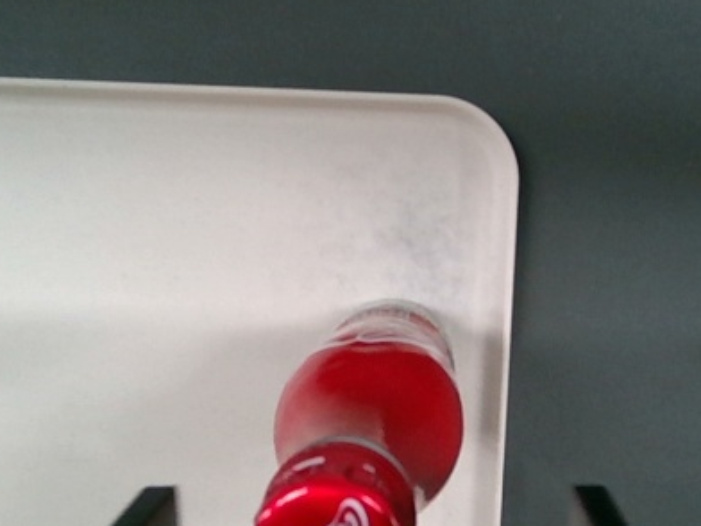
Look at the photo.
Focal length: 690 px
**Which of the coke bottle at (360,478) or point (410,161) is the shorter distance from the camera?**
The coke bottle at (360,478).

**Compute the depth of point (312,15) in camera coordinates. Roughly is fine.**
30 centimeters.

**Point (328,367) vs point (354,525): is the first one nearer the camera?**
Nope.

